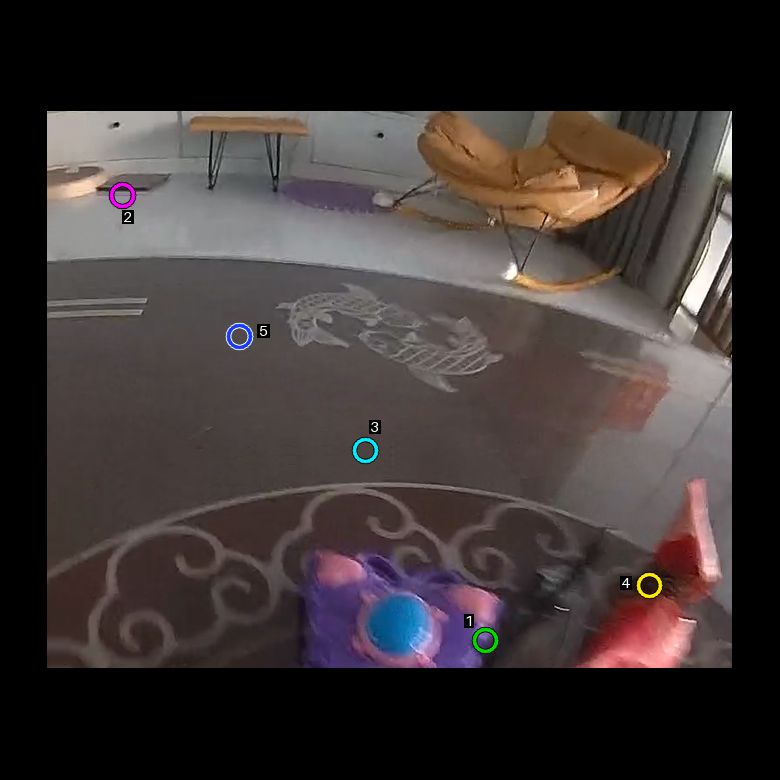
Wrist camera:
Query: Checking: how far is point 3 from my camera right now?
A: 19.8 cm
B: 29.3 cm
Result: A
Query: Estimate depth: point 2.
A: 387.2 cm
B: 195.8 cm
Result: B
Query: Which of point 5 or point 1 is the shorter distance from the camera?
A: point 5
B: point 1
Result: B
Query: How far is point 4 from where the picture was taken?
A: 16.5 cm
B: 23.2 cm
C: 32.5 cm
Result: A
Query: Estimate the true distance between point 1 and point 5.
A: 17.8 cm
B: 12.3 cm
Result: A
